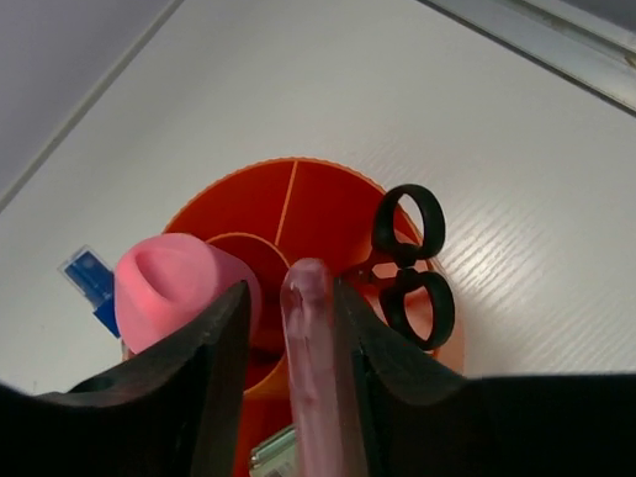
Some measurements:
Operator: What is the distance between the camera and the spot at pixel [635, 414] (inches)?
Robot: 1.3 inches
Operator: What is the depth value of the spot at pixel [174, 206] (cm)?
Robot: 36.6 centimetres
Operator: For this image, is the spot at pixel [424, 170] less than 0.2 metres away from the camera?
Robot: no
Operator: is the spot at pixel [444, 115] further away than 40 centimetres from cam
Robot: no
